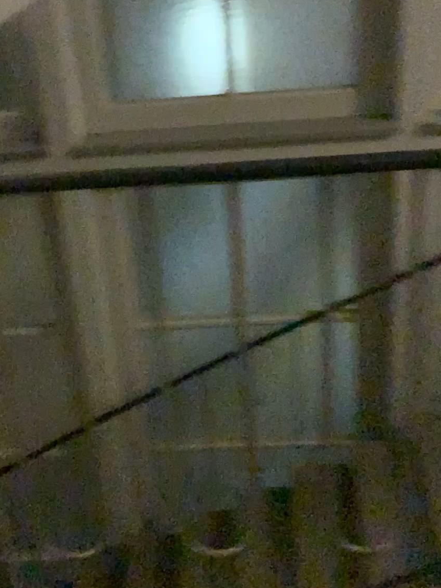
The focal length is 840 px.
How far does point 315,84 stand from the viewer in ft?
13.0

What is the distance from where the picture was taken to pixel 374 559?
4007 millimetres

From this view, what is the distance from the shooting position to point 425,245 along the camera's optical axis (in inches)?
176

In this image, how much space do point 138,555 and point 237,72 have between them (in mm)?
2639

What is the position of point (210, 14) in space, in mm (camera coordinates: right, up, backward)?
(-47, 1314, -3839)

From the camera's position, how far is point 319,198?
4.37 meters

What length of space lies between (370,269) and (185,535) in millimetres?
1806

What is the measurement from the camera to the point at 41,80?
3879 millimetres

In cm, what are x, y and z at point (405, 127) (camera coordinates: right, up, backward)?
(89, 80, -403)

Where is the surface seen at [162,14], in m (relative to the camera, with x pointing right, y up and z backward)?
(-0.27, 1.32, -3.84)

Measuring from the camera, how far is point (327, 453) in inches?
191

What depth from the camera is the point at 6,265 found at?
172 inches

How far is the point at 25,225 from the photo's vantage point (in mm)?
4292

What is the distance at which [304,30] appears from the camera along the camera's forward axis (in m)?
3.85
